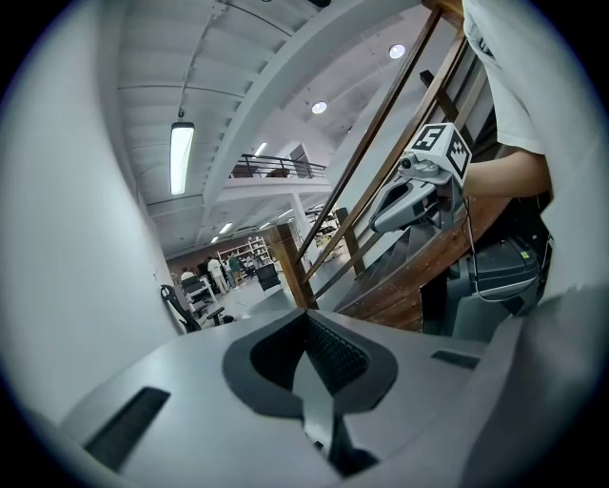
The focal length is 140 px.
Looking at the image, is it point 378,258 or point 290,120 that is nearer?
point 378,258

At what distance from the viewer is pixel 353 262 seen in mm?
989

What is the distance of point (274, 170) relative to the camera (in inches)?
170.82

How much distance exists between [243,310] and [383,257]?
3.295 meters

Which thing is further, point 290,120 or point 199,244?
point 199,244

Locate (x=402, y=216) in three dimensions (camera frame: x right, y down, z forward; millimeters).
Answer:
(135, -34, 176)

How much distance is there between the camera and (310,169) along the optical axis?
5359mm

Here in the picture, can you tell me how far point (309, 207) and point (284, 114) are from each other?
3.345 meters

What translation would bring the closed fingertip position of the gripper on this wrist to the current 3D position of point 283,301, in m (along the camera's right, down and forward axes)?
(-0.464, 1.214, 2.741)

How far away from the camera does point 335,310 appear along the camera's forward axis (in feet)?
5.271

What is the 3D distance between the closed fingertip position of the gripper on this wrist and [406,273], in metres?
1.012

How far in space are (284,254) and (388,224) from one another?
1258 mm

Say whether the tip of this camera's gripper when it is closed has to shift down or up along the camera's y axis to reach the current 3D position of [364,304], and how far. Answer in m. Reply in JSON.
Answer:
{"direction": "down", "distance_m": 0.496}

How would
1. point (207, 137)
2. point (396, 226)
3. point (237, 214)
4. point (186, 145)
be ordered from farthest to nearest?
point (237, 214), point (207, 137), point (186, 145), point (396, 226)

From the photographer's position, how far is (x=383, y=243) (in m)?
2.172

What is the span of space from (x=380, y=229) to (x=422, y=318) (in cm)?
115.5

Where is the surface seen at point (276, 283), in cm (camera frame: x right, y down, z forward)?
(-76.2, 113.8, 371.6)

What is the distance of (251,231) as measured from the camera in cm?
584.0

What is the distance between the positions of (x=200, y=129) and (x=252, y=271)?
17.201ft

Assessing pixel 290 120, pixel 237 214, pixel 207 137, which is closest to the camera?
pixel 207 137

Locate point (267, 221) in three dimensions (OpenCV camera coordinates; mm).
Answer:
(-1516, -799, 5746)

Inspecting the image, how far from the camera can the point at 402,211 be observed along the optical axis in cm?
17.3

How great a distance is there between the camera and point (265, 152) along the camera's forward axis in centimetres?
417.4

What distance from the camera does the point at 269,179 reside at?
149.13 inches

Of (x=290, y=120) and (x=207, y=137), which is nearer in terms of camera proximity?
(x=207, y=137)

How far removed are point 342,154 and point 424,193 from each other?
2602 millimetres

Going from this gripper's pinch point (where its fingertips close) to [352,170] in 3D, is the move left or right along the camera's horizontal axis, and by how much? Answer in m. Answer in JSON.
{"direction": "right", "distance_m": 0.287}
